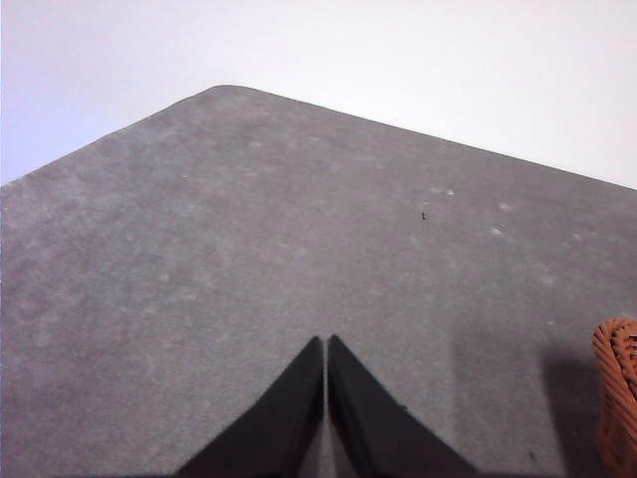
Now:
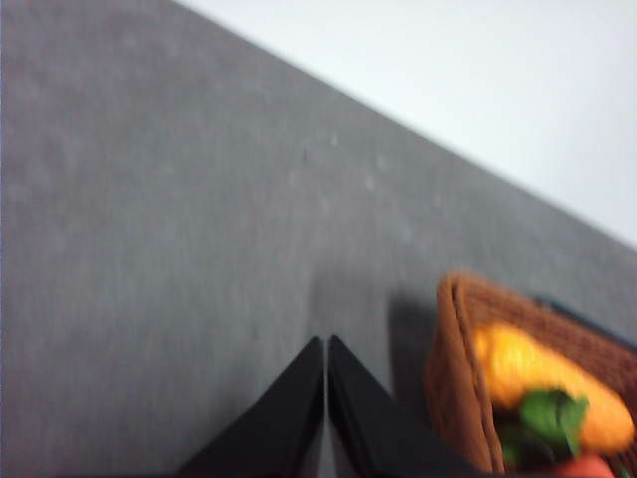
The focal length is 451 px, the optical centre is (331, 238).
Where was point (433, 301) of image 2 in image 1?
[592, 353]
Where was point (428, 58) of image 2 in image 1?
[538, 89]
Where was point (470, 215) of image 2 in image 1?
[620, 246]
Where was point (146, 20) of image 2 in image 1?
[266, 120]
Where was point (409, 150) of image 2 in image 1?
[534, 186]
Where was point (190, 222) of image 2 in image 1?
[326, 301]
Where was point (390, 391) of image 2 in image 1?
[561, 466]
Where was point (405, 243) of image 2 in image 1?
[548, 290]
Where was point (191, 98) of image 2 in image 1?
[311, 181]
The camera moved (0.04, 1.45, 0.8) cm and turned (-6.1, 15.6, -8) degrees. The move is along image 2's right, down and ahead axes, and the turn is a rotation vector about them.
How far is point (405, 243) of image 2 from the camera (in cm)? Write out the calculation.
Match in image 1: (548, 290)
Lens distortion: small
With the camera's turn undone = (548, 290) rotated by (6.1, -15.6, 8) degrees = (405, 258)
Parallax in y = 258 - 243 = 15 px
Pixels from centre = 258 - 238 = 20 px
Depth = (focal length * move down - pixels from centre * move ahead) / parallax = (451 * 1.45 - 20 * 0.8) / 15 = (653.95 - 16) / 15 = 637.95 / 15 = 42.5 cm
